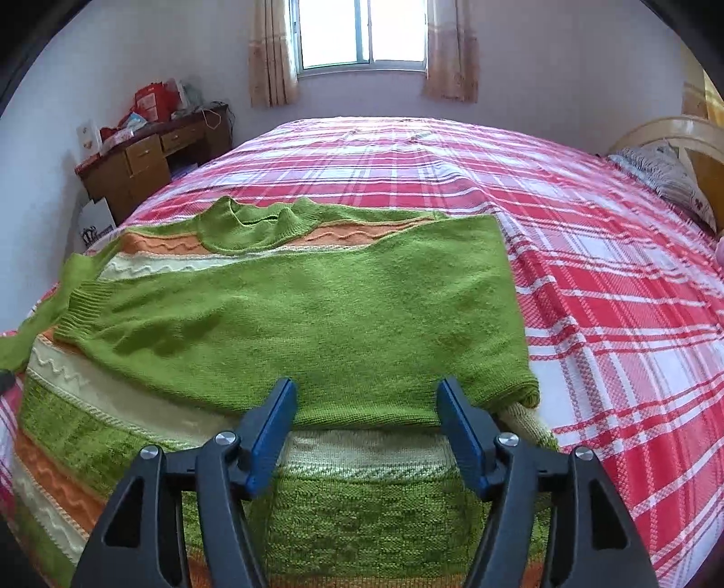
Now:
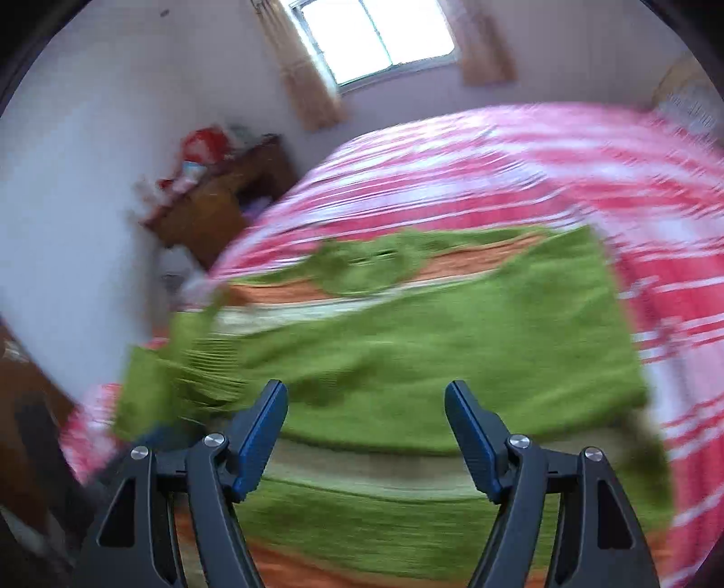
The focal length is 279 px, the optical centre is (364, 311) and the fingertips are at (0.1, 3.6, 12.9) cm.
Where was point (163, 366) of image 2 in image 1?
[52, 308]
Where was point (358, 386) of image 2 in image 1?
[202, 337]
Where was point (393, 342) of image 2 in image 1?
[248, 298]
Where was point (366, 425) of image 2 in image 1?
[197, 376]
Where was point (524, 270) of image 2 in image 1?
[404, 246]
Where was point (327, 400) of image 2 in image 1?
[173, 348]
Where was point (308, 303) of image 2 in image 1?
[188, 256]
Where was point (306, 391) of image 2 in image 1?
[155, 336]
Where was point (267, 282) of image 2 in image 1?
[159, 233]
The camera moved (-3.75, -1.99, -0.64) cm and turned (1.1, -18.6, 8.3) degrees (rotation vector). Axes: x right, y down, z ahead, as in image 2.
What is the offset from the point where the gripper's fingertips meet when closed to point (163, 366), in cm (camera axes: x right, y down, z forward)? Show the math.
Same point in image 1: (52, 308)
Lens distortion: too large to triangulate
Estimated depth ≈ 24.2 cm
Right of the camera ≈ -21.9 cm
Down from the camera ≈ 6.0 cm
Offset = (right, down, depth) − fingertips = (-21.9, 6.0, 24.2) − (0.1, 3.6, 12.9) = (-22.0, 2.4, 11.3) cm
If I closed now, would that point be between the fingertips? no
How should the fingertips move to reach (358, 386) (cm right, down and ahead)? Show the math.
Same point in image 1: (202, 337)
Lens distortion: too large to triangulate
Estimated depth ≈ 16.8 cm
Right of the camera ≈ -0.3 cm
Down from the camera ≈ 4.7 cm
Offset = (right, down, depth) − fingertips = (-0.3, 4.7, 16.8) − (0.1, 3.6, 12.9) = (-0.4, 1.1, 3.9) cm
If I closed now, would that point be between the fingertips? no
